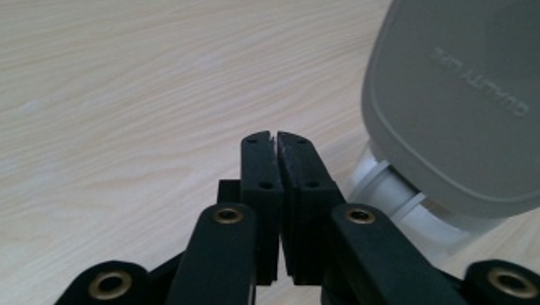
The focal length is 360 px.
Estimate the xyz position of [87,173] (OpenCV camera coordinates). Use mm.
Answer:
(-124, 14, 232)

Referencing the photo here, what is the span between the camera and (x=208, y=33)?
0.360 m

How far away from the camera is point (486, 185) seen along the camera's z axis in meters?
0.121

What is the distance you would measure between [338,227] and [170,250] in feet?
0.518

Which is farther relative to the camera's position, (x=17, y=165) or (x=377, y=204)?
(x=17, y=165)

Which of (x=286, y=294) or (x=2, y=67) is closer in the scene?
(x=286, y=294)

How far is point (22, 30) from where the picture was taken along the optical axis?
31.8cm

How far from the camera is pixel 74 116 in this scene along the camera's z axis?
0.261 m

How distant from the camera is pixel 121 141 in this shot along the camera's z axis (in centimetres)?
25.4

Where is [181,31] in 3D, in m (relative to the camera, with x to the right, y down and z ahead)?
(-0.089, -0.121, 0.355)

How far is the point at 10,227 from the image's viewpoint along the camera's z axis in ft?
0.654

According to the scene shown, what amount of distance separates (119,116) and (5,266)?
5.02 inches

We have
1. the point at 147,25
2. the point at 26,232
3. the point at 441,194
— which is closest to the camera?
the point at 441,194

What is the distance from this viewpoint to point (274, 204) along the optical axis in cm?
8.5

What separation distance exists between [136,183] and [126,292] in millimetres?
189

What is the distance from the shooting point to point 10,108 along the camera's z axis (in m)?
0.257

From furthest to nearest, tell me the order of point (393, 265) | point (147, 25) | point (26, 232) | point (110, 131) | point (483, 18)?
point (147, 25) → point (110, 131) → point (26, 232) → point (483, 18) → point (393, 265)

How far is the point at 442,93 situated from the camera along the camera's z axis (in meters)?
0.121

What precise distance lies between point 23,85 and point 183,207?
0.573 ft

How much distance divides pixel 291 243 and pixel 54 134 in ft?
0.756

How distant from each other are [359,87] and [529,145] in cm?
24.1

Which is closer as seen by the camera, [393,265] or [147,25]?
[393,265]

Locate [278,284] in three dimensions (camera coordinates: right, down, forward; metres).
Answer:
(0.005, 0.078, 0.206)
